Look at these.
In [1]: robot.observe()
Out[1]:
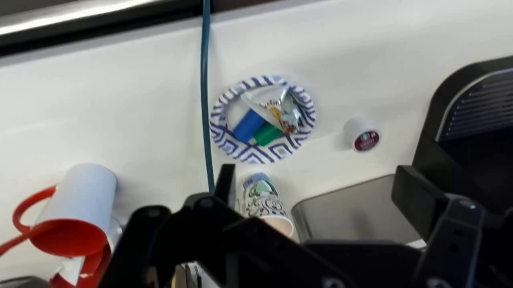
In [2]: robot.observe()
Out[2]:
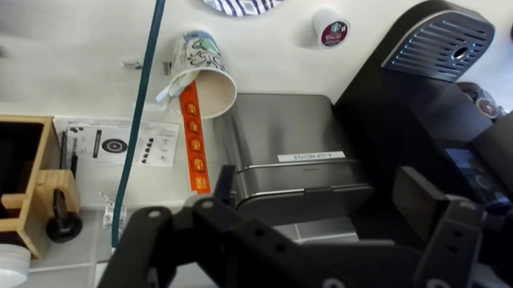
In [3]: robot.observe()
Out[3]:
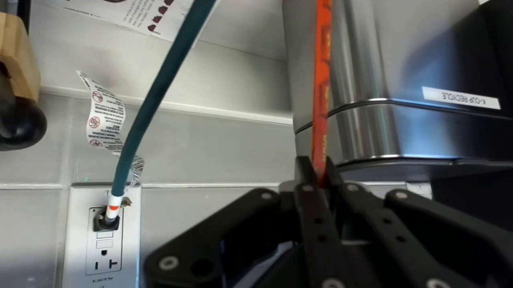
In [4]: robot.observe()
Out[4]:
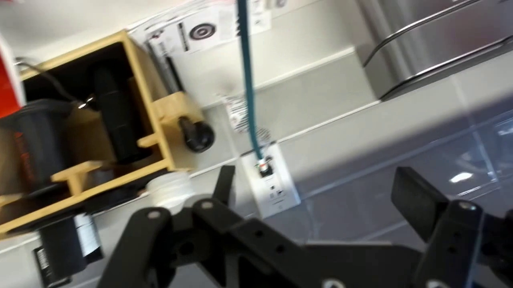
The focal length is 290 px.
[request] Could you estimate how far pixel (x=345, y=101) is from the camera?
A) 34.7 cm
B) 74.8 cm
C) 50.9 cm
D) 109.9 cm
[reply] C)
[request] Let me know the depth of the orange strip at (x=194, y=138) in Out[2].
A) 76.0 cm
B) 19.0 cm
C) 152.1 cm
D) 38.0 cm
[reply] D)
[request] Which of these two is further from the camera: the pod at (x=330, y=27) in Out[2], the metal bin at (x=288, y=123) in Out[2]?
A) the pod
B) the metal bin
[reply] B)
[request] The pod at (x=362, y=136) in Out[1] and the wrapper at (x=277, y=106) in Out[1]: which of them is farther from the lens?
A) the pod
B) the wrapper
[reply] A)
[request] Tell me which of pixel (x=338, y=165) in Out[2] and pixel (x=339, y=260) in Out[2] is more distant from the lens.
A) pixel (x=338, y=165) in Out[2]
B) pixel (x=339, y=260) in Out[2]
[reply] A)
